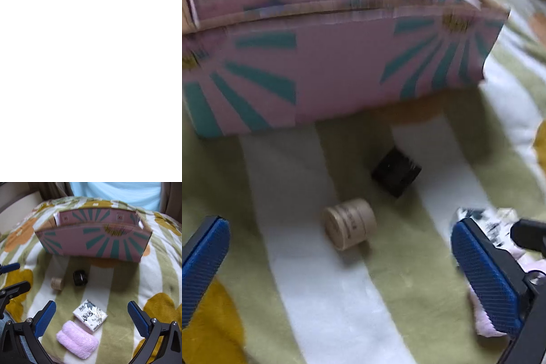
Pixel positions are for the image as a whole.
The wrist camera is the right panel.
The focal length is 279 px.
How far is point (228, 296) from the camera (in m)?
0.160
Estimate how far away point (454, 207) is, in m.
0.236
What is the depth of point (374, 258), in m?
0.202
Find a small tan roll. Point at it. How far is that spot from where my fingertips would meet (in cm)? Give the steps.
Where the fingertips would meet: at (341, 215), depth ≈ 13.1 cm
Small tan roll: at (349, 223), depth ≈ 18.9 cm
Ahead = object depth - fingertip depth = 18.9 - 13.1 = 5.8 cm
Right of the fingertips ≈ 0.5 cm
Down from the fingertips ≈ 2.2 cm
Total distance = √(ahead² + right² + down²) = √(5.8² + 0.5² + 2.2²) = 6.2 cm
